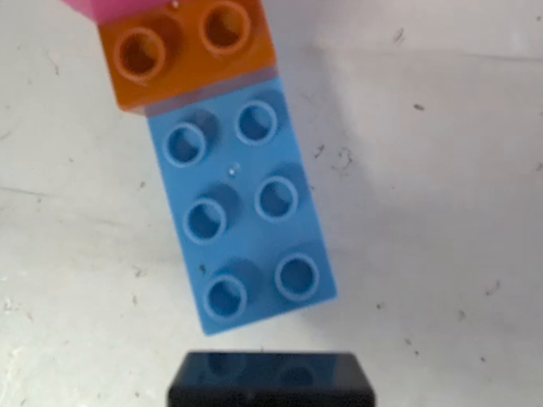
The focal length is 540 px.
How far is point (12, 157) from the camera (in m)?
0.143
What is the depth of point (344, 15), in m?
0.140
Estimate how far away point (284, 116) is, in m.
0.116
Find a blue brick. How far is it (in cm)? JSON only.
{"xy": [227, 146], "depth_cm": 11.7}
